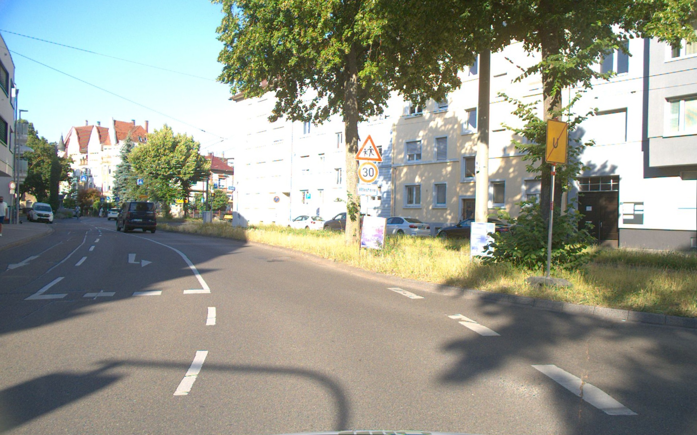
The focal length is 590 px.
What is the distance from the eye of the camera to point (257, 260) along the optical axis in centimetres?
1811

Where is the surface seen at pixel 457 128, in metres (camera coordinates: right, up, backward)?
(6.61, 5.26, -37.55)

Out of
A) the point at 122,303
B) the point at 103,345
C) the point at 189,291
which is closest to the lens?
the point at 103,345

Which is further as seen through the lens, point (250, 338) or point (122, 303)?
point (122, 303)

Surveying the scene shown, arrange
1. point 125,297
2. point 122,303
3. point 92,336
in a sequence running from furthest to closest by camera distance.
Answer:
point 125,297
point 122,303
point 92,336

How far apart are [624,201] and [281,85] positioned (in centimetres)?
1735

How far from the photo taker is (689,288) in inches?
375

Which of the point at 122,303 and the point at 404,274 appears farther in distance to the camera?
the point at 404,274

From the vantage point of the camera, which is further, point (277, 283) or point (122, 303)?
point (277, 283)

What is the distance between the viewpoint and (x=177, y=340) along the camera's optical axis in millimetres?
6900

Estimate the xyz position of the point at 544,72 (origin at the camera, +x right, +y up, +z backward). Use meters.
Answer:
(4.25, 3.02, -13.08)

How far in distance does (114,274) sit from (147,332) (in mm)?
7046

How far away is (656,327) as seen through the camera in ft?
25.6

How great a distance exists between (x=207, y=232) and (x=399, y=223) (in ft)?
37.3

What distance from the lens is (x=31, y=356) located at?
6093mm

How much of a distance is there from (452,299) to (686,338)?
3724 mm

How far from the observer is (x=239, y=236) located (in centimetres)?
2924

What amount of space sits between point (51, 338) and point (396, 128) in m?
36.7

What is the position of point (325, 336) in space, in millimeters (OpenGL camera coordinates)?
(-349, -1419, -7100)

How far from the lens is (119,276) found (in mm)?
13251

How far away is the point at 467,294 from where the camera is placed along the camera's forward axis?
10668 mm

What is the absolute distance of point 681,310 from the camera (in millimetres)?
8257

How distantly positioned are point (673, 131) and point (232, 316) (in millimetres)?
24136
